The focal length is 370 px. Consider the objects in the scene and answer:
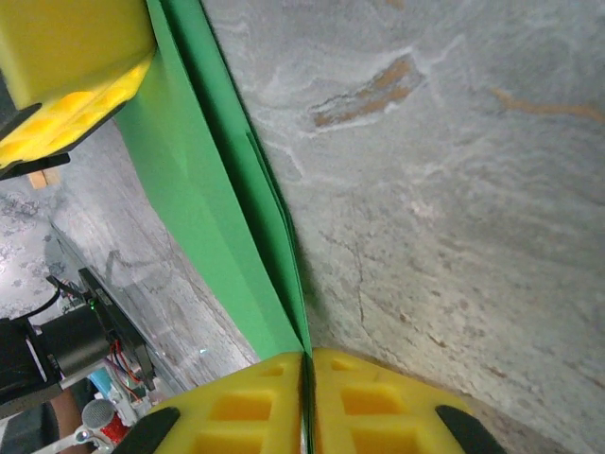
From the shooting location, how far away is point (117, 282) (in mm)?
323

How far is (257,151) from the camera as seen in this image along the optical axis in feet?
0.289

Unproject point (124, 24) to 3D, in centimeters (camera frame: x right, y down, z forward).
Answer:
(-4.5, -5.1, 9.2)

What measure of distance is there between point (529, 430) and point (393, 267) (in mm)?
35

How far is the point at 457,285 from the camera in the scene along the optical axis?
0.061 metres

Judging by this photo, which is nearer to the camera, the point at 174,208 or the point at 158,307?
the point at 174,208

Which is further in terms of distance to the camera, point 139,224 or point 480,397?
point 139,224

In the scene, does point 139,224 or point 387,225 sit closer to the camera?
point 387,225

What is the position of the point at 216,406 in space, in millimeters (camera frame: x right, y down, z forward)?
(-16, 32, 67)

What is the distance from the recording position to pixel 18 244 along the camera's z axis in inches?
23.65

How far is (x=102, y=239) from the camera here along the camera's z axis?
0.985 ft

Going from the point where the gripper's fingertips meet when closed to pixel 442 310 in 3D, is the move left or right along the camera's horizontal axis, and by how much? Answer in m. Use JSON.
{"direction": "right", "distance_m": 0.024}

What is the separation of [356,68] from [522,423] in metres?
0.066

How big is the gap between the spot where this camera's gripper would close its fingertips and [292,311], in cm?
1.4

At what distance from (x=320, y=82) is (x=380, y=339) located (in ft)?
0.180

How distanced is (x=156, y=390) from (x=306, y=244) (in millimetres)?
373

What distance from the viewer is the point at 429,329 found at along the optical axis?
0.070m

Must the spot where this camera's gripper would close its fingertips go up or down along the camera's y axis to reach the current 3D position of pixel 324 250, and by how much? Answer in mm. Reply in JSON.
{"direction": "up", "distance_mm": 30}

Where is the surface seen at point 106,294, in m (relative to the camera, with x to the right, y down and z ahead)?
(-0.224, 0.076, 0.416)

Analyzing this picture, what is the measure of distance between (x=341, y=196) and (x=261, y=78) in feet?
0.102

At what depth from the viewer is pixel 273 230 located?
0.094 m

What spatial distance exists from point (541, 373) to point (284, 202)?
0.060 metres

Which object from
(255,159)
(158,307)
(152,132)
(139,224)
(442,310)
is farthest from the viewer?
(158,307)

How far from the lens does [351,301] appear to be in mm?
85

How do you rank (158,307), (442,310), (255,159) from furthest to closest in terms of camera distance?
1. (158,307)
2. (255,159)
3. (442,310)

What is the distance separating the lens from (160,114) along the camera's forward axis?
0.390 feet

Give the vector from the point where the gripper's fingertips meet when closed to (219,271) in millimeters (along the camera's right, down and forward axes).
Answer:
(-31, -20, 36)
